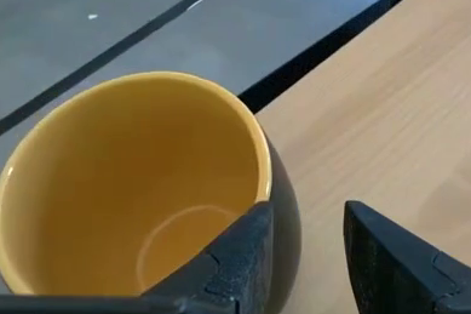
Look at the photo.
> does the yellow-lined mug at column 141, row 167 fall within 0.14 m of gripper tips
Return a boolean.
True
